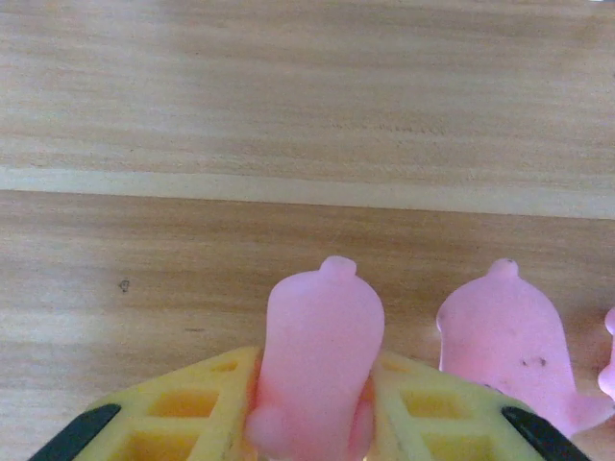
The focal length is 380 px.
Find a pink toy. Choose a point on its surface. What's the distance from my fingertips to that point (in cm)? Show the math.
Where the fingertips would meet: at (311, 365), depth ≈ 9.4 cm
Pink toy: at (310, 415), depth ≈ 7.1 cm
Forward = object depth - fingertip depth = 7.1 - 9.4 = -2.3 cm
Right of the fingertips ≈ 0.0 cm
Down from the fingertips ≈ 0.1 cm
Total distance = sqrt(forward^2 + right^2 + down^2) = sqrt((-2.3)^2 + 0.0^2 + 0.1^2) = 2.3 cm
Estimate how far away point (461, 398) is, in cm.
6.7
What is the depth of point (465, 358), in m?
0.10
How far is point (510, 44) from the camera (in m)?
0.17
